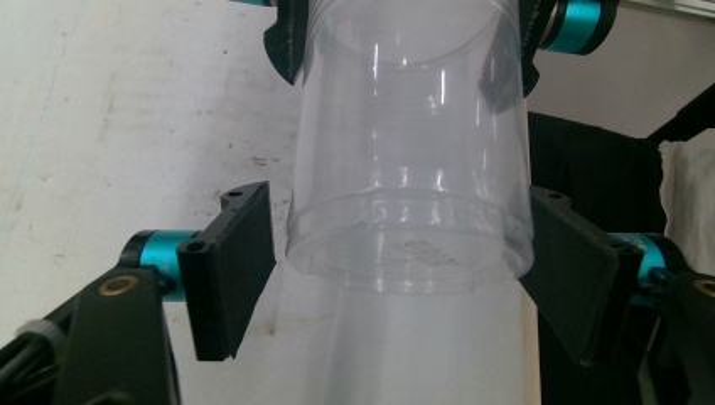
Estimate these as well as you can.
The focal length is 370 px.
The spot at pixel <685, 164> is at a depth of 13.5 inches.
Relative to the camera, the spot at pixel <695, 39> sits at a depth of 37.9 inches.
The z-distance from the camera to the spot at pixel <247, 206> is 3.7 inches.
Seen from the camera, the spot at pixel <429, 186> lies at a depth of 3.4 inches.
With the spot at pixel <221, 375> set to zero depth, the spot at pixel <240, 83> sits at 1.8 inches.
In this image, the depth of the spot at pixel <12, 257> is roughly 7.9 inches.
